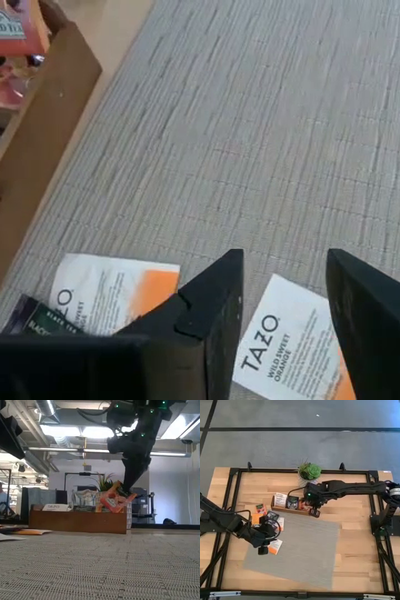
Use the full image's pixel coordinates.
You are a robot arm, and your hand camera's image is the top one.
Query: In the wrist view, how should the gripper be shifted to sit in line with the white-and-orange packet near 285,350?
Result: 1.4 cm right, 9.9 cm down
Query: How far forward, along the gripper's axis, is the white-and-orange packet near 285,350 from the tips of the jaws?
Result: 7.5 cm
